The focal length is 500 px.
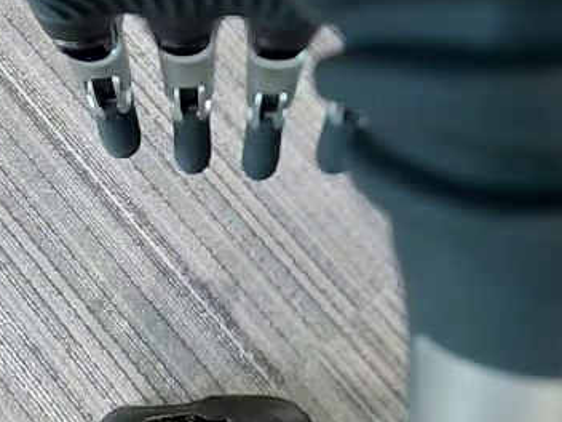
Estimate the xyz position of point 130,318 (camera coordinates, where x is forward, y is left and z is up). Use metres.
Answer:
(0.436, 0.135, -0.096)

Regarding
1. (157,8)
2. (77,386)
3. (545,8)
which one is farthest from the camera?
(77,386)

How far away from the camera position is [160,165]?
1.534 feet

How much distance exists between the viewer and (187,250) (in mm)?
451

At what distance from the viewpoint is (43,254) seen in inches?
17.49

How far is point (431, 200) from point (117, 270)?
42.3cm

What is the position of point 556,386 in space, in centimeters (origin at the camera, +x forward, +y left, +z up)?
(6.0, -3.3, -2.1)

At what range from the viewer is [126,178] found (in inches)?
18.26

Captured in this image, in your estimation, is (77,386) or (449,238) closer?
(449,238)

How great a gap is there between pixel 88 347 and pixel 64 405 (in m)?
0.052

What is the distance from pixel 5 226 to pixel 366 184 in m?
0.467

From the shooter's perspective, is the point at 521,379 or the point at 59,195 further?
the point at 59,195

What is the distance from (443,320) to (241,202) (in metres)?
0.403

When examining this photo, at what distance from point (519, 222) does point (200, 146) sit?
15.5 cm

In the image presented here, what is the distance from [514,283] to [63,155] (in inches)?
18.62

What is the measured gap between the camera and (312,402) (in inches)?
16.81

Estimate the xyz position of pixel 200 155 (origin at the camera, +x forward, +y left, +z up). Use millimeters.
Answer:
(202, 33, 22)

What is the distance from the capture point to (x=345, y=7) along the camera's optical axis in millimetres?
62

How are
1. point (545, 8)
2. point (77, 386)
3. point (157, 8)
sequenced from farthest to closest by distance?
point (77, 386)
point (157, 8)
point (545, 8)

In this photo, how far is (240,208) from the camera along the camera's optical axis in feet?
1.515

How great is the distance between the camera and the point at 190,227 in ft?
1.495

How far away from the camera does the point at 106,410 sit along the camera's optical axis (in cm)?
41.9

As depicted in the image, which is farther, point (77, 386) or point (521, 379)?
point (77, 386)
